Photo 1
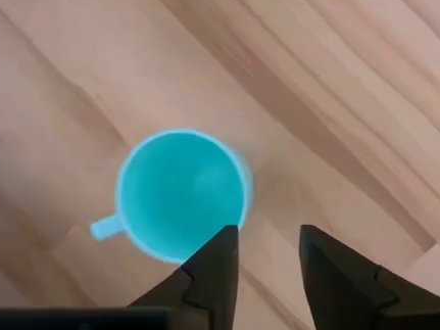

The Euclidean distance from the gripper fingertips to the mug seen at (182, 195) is 7.9 inches.
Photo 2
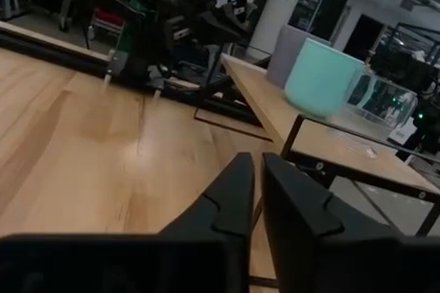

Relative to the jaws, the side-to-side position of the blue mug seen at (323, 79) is 4.5 inches right.
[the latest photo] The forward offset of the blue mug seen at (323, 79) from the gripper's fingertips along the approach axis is 13.9 inches.
